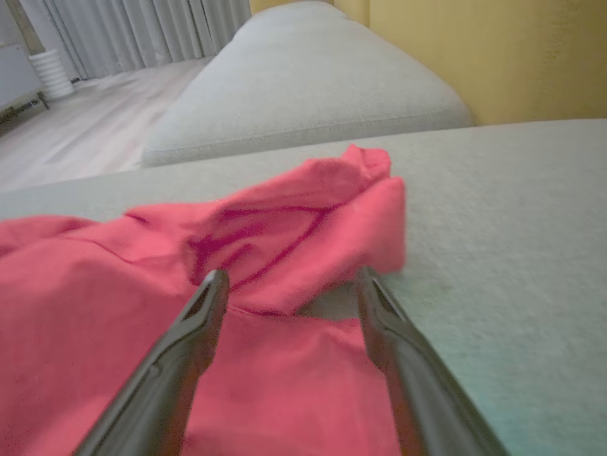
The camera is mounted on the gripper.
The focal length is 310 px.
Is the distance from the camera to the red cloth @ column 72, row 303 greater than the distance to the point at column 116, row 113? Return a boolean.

False

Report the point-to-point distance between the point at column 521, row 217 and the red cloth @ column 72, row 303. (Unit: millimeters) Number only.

242

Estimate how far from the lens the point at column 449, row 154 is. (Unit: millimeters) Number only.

276

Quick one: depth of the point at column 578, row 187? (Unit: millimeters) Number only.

220

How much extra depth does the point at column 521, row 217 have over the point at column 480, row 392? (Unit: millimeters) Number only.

78

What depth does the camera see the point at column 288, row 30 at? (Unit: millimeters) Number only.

1121

